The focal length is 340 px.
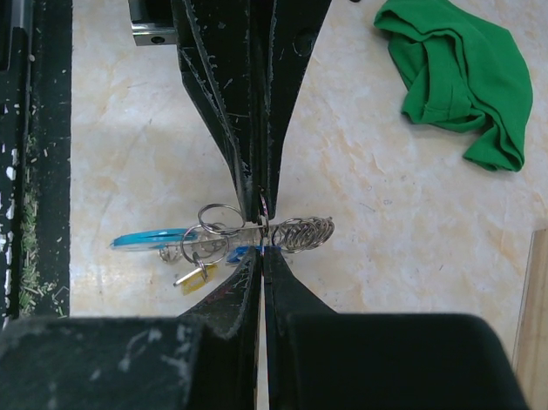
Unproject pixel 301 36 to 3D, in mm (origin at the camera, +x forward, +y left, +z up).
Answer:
(110, -9, 55)

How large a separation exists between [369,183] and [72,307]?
305mm

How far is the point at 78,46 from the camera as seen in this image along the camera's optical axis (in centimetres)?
33.4

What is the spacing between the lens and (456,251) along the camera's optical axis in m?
0.376

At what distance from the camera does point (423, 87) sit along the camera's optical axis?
0.389 m

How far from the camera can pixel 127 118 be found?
327 mm

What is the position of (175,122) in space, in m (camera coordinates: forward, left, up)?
(0.337, 0.097, 0.082)

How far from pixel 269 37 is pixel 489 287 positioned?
0.386m

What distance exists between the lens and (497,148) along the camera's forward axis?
0.405 meters

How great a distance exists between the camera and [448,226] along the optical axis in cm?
38.2

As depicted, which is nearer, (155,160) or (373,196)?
(155,160)

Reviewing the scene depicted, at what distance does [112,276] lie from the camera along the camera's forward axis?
28.7 centimetres

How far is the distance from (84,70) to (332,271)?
12.22 inches

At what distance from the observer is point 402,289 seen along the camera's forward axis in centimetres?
34.8

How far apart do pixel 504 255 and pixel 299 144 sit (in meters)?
0.272

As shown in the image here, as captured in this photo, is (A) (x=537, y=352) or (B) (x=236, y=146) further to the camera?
(A) (x=537, y=352)

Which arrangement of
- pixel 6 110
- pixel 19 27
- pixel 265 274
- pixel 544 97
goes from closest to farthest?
pixel 265 274
pixel 6 110
pixel 19 27
pixel 544 97
